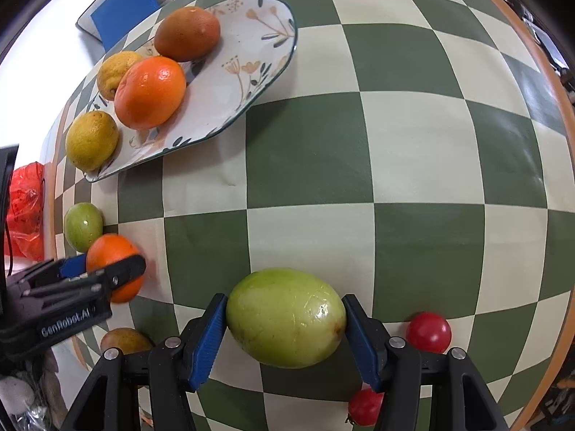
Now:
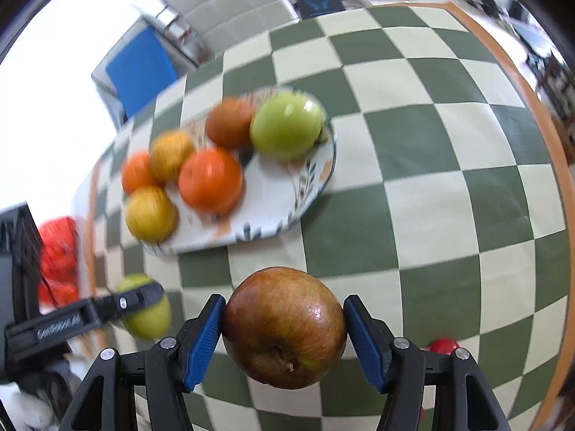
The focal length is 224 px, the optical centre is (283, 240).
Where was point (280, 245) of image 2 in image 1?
[218, 162]
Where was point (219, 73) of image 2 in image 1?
[194, 0]
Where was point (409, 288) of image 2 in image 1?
[385, 232]
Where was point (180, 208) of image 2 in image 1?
[124, 130]
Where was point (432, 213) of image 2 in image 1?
[424, 138]
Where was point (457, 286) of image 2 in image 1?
[453, 242]
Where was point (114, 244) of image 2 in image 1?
[71, 182]
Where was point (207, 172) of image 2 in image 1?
[142, 77]
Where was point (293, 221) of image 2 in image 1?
[228, 124]
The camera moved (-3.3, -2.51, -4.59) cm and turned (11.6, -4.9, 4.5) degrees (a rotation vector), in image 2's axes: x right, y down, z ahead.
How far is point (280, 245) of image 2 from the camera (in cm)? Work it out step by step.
Same point in image 1: (218, 162)
Lens distortion: too large to triangulate
Estimated depth ≈ 20.6 cm
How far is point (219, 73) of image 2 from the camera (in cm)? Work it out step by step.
Same point in image 1: (194, 0)
Lens distortion: too large to triangulate
Estimated depth ≈ 25.7 cm
